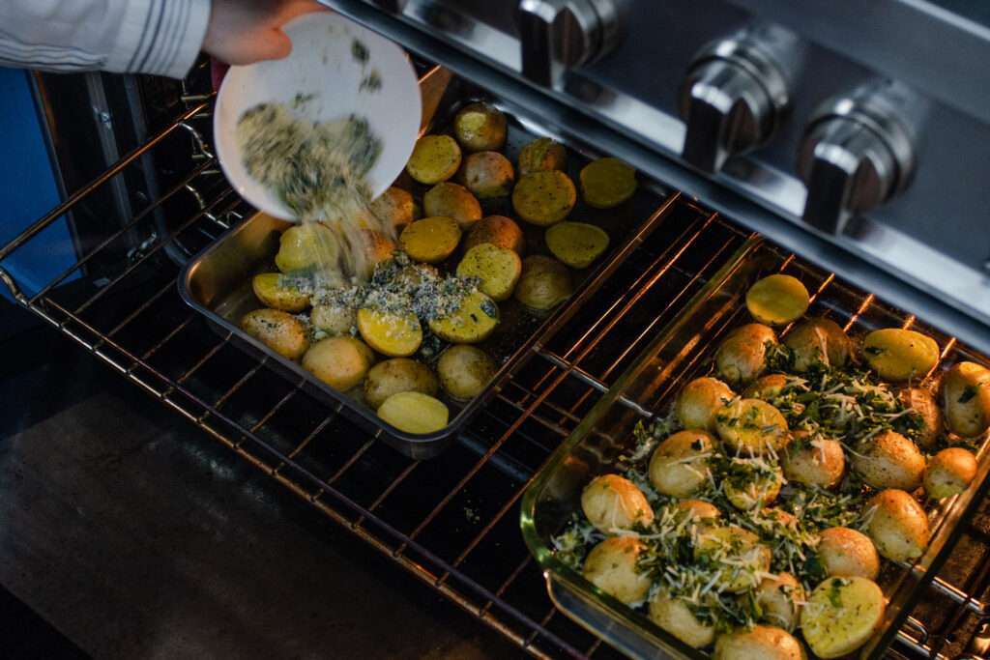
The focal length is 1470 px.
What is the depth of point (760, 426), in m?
0.882
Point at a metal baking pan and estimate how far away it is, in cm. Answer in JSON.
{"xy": [514, 328], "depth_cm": 105.0}
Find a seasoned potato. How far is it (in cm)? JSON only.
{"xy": [900, 354], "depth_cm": 92.9}
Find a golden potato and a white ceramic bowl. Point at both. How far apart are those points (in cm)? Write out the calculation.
Golden potato: at (398, 380), depth ≈ 98.7 cm
White ceramic bowl: at (328, 100), depth ≈ 90.3 cm
Gap in the image plane ≈ 17.8 cm
Depth gap = 98.7 - 90.3 = 8.4 cm
Total distance = sqrt(gap in the image plane^2 + depth gap^2) = sqrt(17.8^2 + 8.4^2) = 19.7 cm
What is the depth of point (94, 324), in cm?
104.8
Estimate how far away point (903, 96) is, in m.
0.590
